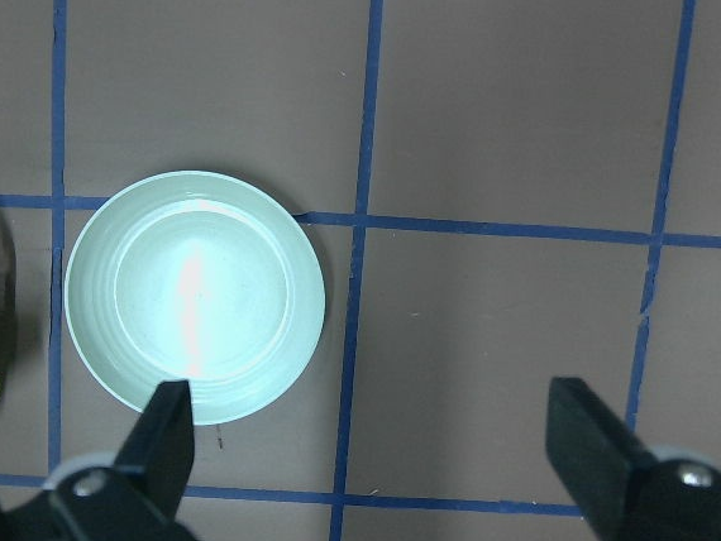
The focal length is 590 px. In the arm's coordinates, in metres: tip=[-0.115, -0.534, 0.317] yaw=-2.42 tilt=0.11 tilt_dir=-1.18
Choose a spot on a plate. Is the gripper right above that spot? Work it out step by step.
Plate: pixel (194, 276)
Where the gripper would land: (336, 255)
Gap right in the picture: about -0.112 m
Gap up in the picture: about -0.014 m
Picture right, in the arm's axes = (cos(yaw), sin(yaw)) = (cos(-2.42), sin(-2.42)) = (-0.751, -0.661)
Picture up, in the arm's axes = (-sin(yaw), cos(yaw)) = (0.661, -0.751)
Move = gap right * picture right + gap up * picture up = -0.112 * (-0.751, -0.661) + (-0.014) * (0.661, -0.751) = (0.075, 0.085) m
Target = tip + move = (-0.115, -0.534) + (0.075, 0.085) = (-0.040, -0.449) m
Distance to move = sqrt(0.075^2 + 0.085^2) = 0.113 m
Lined up (within 0.02 m)? 0.113 >= 0.02, so no
